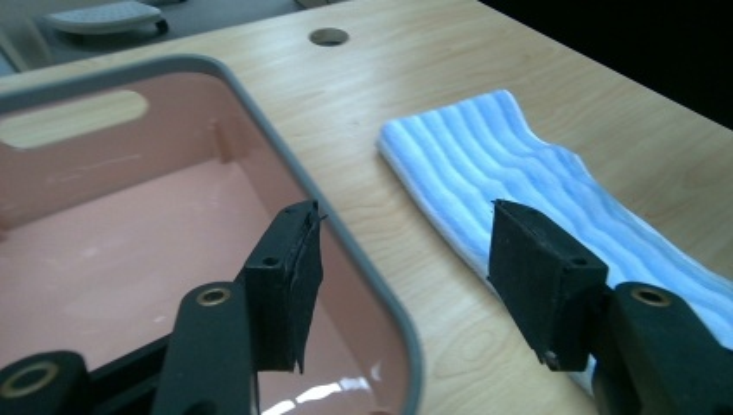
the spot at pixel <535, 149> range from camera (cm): 30.3
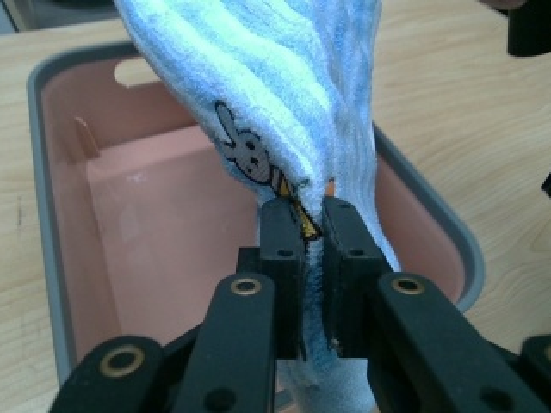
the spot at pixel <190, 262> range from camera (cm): 26.3
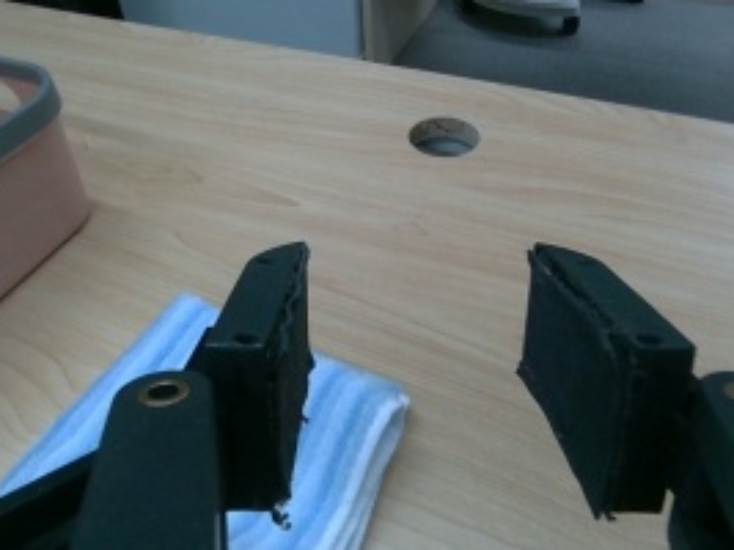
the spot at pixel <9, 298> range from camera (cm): 32.3
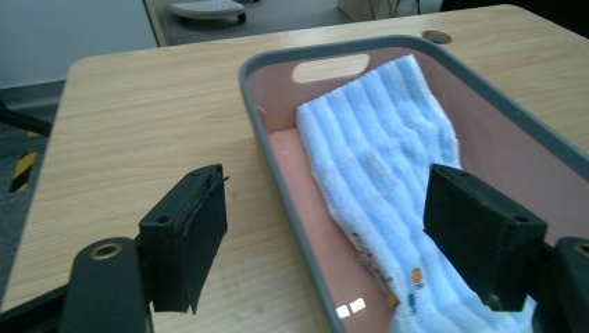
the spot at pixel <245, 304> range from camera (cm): 20.9
